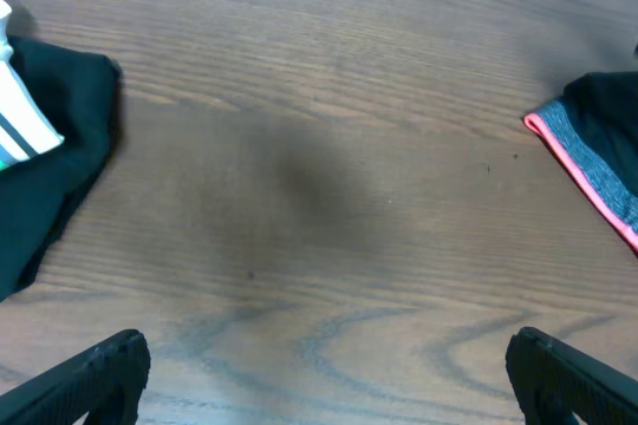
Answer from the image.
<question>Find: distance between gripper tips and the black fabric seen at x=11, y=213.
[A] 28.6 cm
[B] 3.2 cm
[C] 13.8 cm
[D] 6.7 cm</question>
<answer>[A]</answer>
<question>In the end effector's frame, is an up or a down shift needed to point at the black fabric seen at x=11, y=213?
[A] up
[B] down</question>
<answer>[B]</answer>
